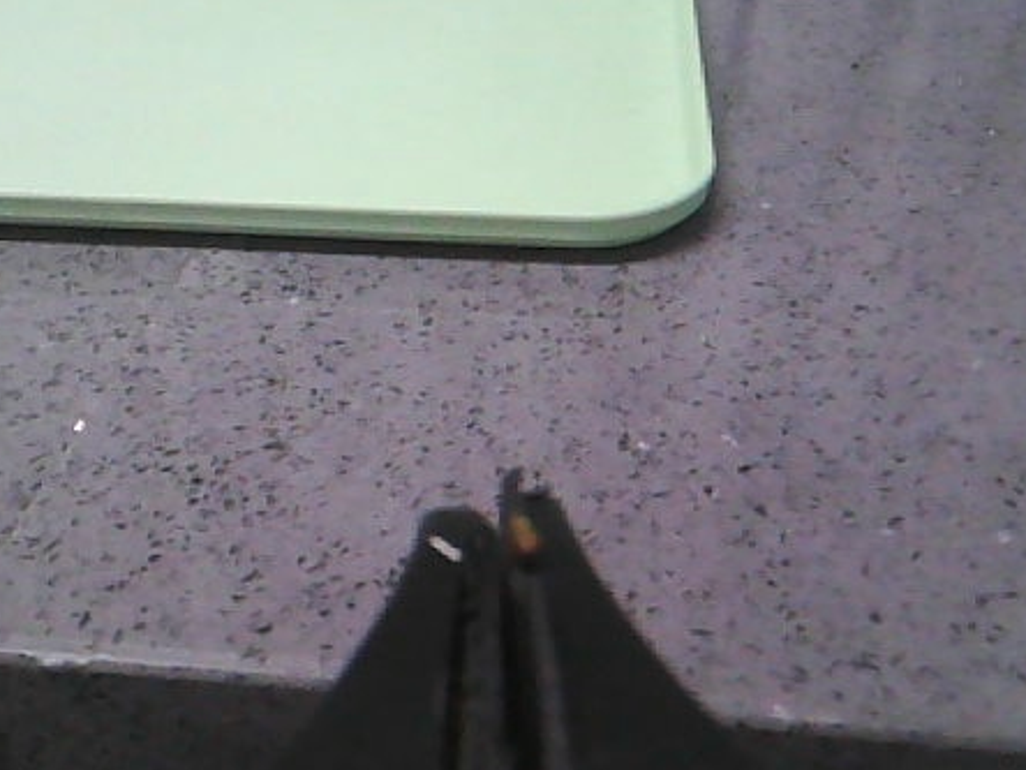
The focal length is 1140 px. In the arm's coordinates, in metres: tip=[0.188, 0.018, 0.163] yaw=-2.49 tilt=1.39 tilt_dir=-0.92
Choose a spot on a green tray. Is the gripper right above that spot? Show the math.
Green tray: pixel (451, 82)
Going straight down, the gripper lands: below the image
Gap right in the image ≈ -0.013 m
Gap up in the image ≈ 0.278 m
Image right, in the arm's axes = (cos(yaw), sin(yaw)) = (cos(-2.49), sin(-2.49)) = (-0.795, -0.606)
Image up, in the arm's axes = (-sin(yaw), cos(yaw)) = (0.606, -0.795)
Move = gap right × image right + gap up × image up = -0.013 × (-0.795, -0.606) + 0.278 × (0.606, -0.795) = (0.179, -0.213) m
Goal = tip + move = (0.188, 0.018) + (0.179, -0.213) = (0.367, -0.195) m
Distance to move = √(0.179² + (-0.213)²) = 0.278 m
Lined up (within 0.02 m)? 0.278 ≥ 0.02, so no
